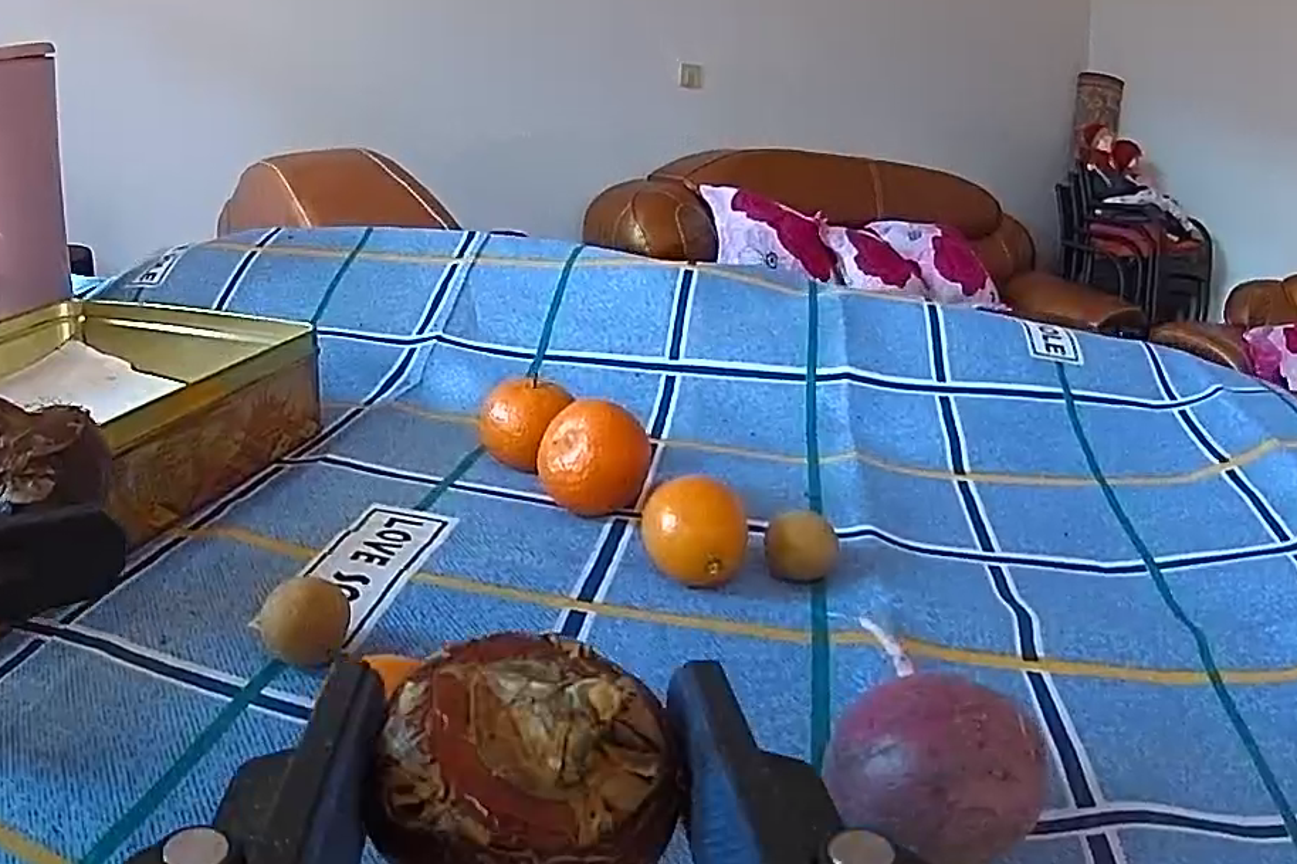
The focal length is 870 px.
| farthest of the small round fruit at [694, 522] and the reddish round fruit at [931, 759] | the small round fruit |
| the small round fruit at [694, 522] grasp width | 36 millimetres |
